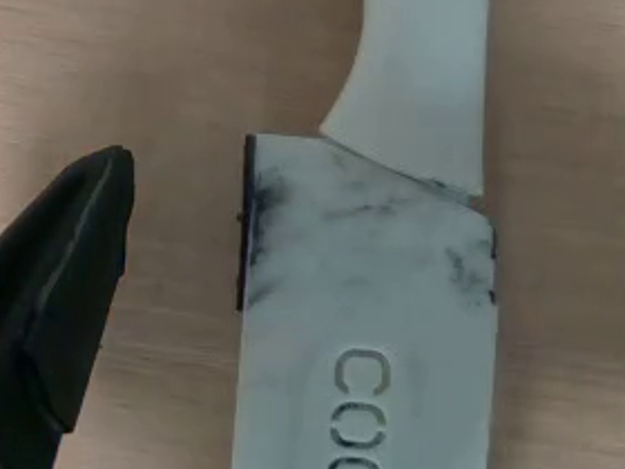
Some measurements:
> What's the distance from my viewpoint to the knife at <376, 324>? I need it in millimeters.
about 125mm
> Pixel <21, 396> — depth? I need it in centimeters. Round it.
about 9cm
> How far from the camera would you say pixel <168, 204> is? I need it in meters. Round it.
about 0.15m
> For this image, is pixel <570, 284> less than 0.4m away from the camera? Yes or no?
yes
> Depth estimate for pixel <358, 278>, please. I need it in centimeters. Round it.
about 12cm
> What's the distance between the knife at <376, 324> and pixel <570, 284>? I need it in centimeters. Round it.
about 5cm
